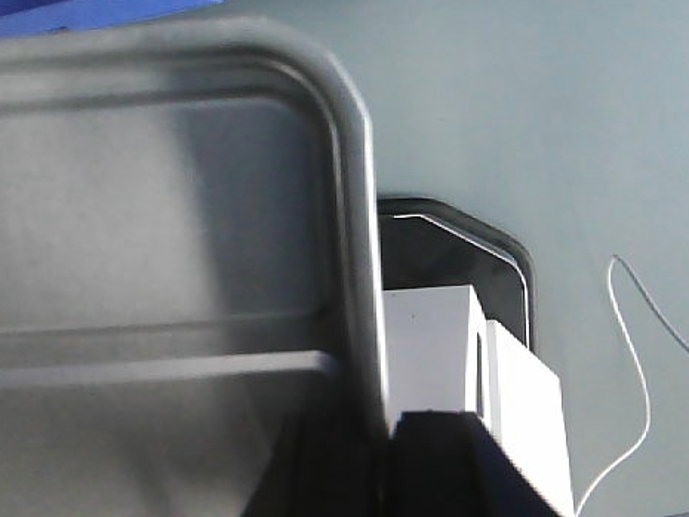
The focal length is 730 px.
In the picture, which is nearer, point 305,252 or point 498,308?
point 305,252

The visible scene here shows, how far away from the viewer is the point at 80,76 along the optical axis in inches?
4.62

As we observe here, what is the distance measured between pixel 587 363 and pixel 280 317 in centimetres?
103.1

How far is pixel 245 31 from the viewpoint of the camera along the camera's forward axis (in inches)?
4.31

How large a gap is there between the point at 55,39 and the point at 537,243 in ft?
3.077

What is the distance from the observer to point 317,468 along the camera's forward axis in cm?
9.5

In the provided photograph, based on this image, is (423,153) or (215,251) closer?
(215,251)

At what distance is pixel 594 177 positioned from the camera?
2.999 feet

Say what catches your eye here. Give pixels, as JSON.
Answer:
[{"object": "thin white cable", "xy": [646, 393]}]

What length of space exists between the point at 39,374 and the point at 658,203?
93.1 cm

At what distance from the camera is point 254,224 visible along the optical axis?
0.106 metres

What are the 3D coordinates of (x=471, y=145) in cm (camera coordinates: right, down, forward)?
(16.5, -14.6, 94.5)

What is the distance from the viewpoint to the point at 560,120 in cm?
90.5

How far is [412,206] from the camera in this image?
44.50 inches

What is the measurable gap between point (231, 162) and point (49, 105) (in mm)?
26

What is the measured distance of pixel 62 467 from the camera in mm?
122

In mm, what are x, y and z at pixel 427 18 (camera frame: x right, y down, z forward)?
(105, -305, 934)

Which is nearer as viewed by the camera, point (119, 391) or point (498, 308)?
point (119, 391)
